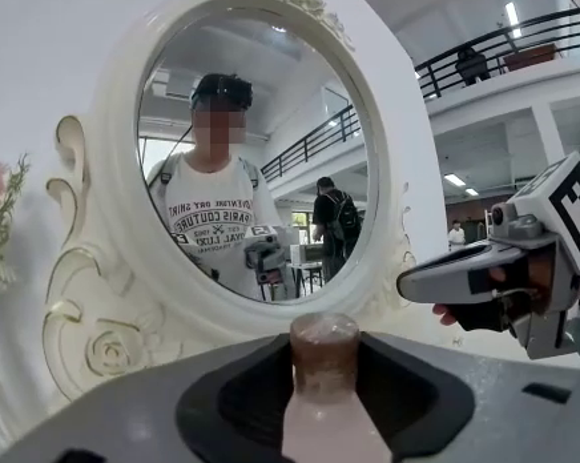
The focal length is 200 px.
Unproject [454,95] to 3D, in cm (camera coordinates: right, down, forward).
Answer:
(215.0, -189.9, 187.6)

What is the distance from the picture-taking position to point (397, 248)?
0.42 meters

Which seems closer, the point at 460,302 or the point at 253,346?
the point at 253,346

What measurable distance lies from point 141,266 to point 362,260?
0.35m

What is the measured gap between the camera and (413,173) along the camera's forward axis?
53.0 centimetres

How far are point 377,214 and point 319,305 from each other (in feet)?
0.82

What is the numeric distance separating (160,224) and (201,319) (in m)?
0.11

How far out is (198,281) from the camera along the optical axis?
0.20m

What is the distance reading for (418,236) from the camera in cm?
50.7

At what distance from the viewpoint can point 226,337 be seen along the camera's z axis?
208 millimetres

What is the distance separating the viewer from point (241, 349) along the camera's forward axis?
0.260ft

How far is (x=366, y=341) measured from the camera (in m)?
0.08

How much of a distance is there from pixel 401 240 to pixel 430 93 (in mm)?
3471

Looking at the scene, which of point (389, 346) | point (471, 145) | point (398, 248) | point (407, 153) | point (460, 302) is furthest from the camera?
point (471, 145)

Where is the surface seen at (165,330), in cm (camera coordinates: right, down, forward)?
(-13.0, 10.0, 18.1)

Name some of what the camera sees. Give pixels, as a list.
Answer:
- small container (330, 443)

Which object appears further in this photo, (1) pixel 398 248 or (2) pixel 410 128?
(2) pixel 410 128

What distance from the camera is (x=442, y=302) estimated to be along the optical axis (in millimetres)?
130
